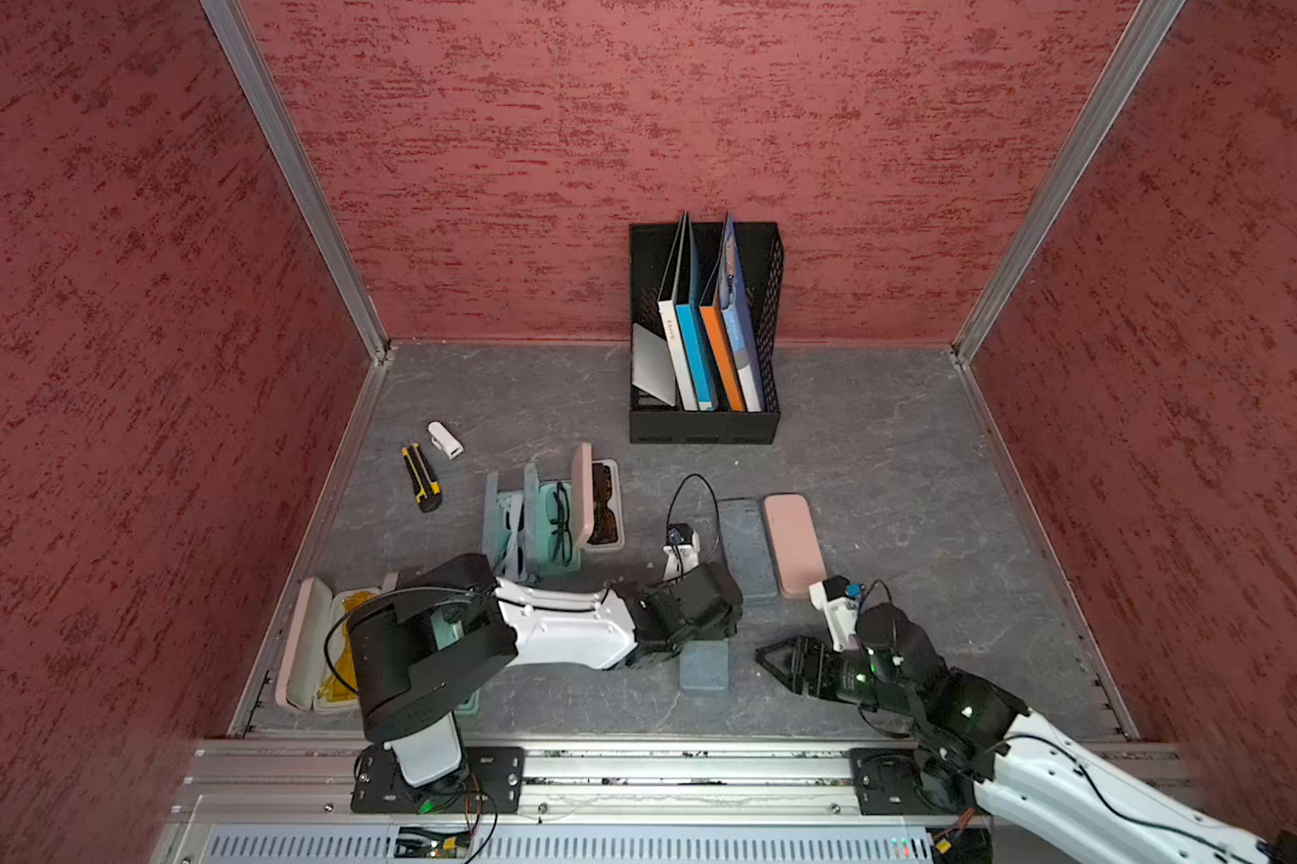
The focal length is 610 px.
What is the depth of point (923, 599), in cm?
91.1
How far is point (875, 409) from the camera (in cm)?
114.4
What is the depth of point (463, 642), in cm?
45.8
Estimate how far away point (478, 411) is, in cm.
113.2
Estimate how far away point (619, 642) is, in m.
0.60
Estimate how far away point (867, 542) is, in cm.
96.6
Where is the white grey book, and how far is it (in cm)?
(687, 392), 100.0 cm
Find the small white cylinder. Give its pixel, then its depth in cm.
(440, 438), 105.2 cm
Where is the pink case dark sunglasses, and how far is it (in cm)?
(597, 501), 99.2 cm
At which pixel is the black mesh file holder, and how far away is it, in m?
(648, 423), 1.041 m
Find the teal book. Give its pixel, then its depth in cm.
(704, 371), 96.3 cm
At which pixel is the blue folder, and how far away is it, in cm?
(748, 366), 94.6 cm
